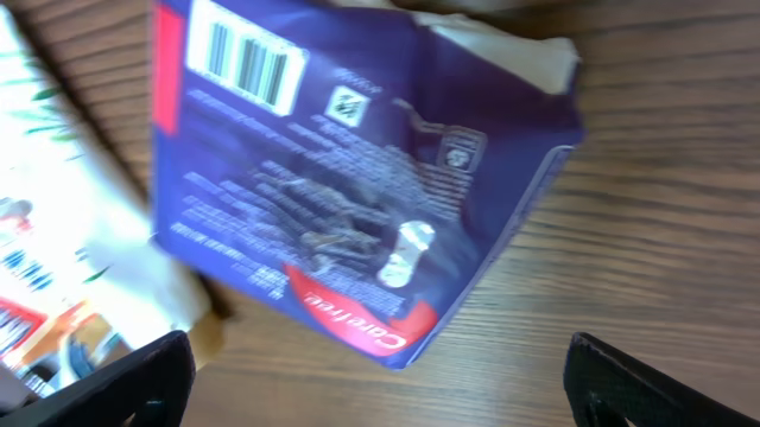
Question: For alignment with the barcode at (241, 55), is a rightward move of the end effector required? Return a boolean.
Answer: False

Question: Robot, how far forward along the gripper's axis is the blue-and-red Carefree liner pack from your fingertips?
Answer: 0.038 m.

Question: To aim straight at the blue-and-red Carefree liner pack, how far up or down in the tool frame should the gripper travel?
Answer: Up 0.046 m.

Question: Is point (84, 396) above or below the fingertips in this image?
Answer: Below.

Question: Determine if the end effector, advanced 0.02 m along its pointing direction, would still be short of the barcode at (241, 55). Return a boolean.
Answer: True

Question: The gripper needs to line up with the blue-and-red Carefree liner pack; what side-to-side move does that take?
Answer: Left 0.002 m.

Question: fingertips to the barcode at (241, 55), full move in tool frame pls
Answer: Left 0.038 m, up 0.066 m and forward 0.045 m.

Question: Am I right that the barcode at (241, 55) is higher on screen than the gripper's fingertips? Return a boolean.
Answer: True.

